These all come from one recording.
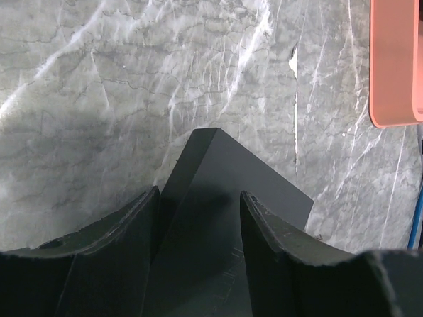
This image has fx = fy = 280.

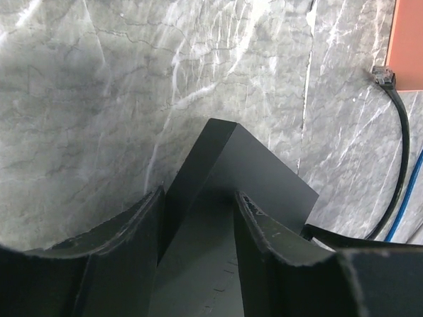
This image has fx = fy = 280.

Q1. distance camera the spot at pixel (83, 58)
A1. 11.8 centimeters

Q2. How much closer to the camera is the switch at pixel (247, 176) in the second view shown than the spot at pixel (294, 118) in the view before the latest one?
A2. 6.5 centimeters

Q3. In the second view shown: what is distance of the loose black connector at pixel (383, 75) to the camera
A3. 23.7 centimeters

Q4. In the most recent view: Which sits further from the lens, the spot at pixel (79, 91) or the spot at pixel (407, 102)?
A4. the spot at pixel (407, 102)

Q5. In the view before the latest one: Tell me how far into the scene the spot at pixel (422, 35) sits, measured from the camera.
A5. 31.3 centimeters

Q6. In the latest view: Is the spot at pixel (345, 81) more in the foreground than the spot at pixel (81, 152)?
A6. no

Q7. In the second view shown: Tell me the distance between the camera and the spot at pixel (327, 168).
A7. 24.4 centimeters

